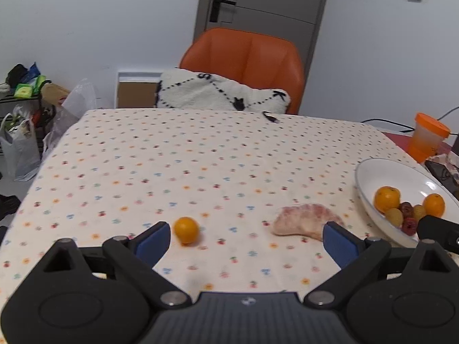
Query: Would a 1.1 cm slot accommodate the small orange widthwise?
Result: no
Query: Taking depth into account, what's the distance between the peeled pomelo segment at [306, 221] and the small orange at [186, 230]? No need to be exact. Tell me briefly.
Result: Roughly 13 cm.
